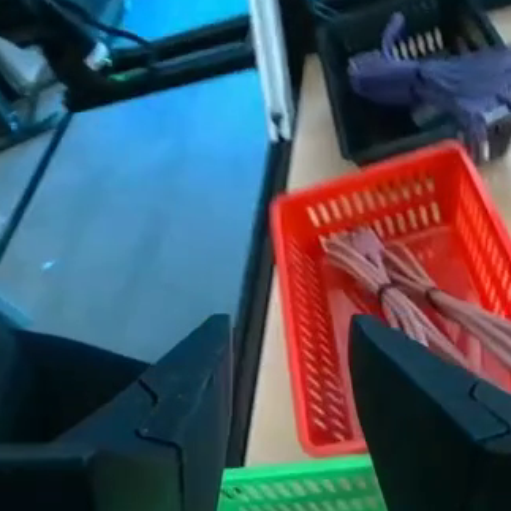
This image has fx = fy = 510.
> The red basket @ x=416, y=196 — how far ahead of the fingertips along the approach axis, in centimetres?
I'd say 20.3 cm.
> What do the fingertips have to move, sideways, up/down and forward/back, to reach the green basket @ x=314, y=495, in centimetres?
Approximately 1.9 cm right, 13.2 cm down and 8.2 cm forward.
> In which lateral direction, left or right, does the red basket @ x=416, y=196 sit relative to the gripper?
I'm going with right.
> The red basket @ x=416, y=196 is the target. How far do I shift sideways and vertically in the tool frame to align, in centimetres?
Aligning the claw with the red basket @ x=416, y=196 in the gripper frame takes 9.0 cm right and 2.4 cm down.
